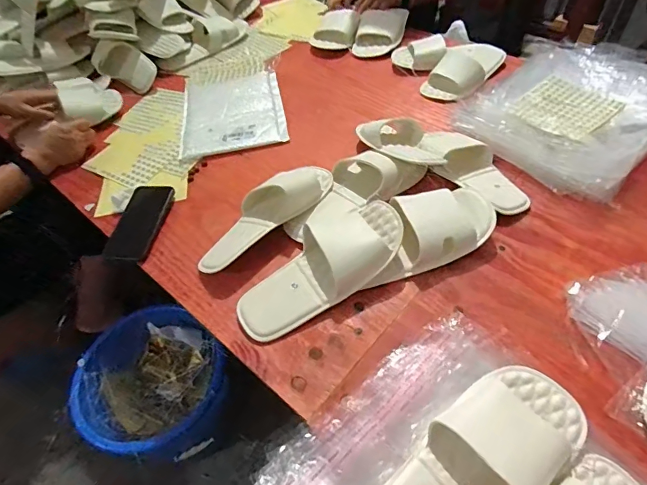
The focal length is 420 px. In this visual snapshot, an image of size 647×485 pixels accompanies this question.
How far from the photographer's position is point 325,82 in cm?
97.0

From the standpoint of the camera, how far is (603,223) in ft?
2.17

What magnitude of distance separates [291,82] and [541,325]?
0.73 meters

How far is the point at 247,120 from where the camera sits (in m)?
0.89

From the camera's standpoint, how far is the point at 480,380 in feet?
1.58

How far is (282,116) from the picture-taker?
896 millimetres

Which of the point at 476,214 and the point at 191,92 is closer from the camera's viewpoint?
the point at 476,214

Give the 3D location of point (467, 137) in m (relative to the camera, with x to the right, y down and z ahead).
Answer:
(0.260, -0.189, 0.756)

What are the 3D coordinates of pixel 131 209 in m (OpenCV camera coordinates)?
(-0.351, -0.061, 0.777)

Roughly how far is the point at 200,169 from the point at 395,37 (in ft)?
2.04

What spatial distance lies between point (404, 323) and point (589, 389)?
0.740 feet

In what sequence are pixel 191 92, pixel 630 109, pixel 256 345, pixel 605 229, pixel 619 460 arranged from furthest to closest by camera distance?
pixel 191 92 → pixel 630 109 → pixel 605 229 → pixel 256 345 → pixel 619 460

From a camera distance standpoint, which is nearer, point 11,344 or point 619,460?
point 619,460

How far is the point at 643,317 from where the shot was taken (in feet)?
1.75

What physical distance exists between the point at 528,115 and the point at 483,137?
0.414 feet

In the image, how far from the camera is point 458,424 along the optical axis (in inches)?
17.28

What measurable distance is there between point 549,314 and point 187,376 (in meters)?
0.70

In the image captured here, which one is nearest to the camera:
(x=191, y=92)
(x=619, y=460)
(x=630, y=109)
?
(x=619, y=460)

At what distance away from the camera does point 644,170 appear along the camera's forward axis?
72.4cm

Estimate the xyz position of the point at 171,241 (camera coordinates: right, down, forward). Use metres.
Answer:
(-0.258, -0.002, 0.721)

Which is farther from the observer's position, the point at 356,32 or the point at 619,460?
the point at 356,32

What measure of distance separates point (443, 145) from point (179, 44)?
2.506ft

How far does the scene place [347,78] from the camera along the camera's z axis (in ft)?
3.22
